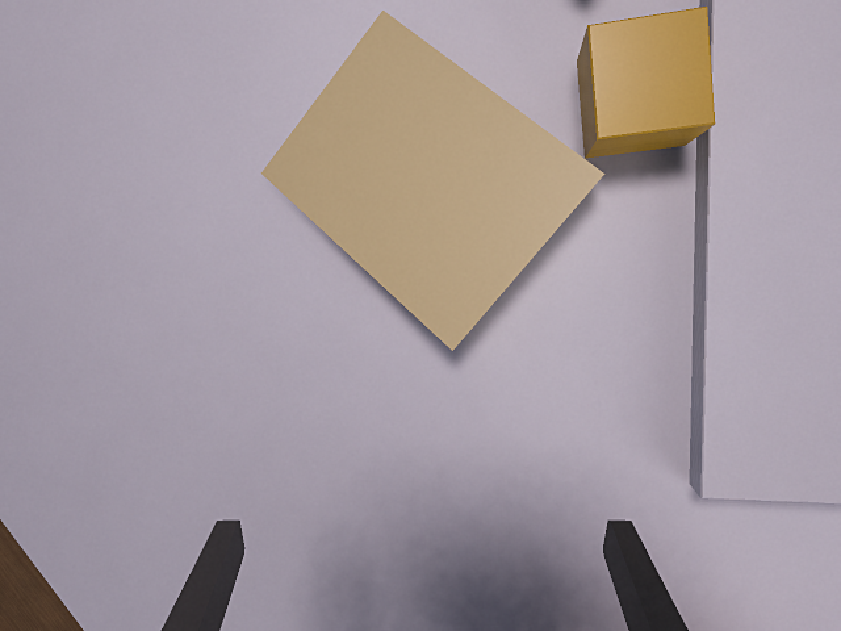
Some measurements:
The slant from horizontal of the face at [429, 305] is 13°.
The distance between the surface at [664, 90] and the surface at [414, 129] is 9 cm.
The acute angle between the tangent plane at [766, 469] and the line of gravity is 90°.
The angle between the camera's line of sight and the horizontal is 80°.
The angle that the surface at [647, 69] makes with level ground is 0°.
